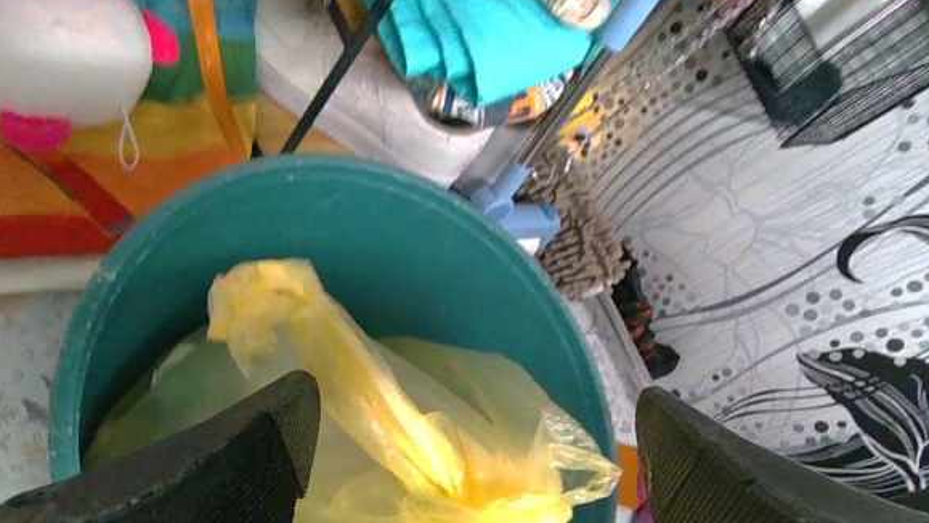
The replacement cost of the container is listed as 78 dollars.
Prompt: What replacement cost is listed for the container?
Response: The listed replacement cost is 78 dollars.

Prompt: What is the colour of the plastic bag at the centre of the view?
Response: Translucent yellow

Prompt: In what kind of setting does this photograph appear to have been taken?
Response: A cluttered indoor household space

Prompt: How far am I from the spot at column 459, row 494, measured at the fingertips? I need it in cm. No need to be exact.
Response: Estimated at 5 cm.

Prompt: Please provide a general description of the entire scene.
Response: The gripper's two dark, ridged fingers are positioned above a round, open container with a plastic bag inside it. Behind the container are various fabrics, including a brightly striped one, and a pole with light blue fittings. On the right is a pale surface decorated with dark dots and curving lines, with a wire basket near the top.

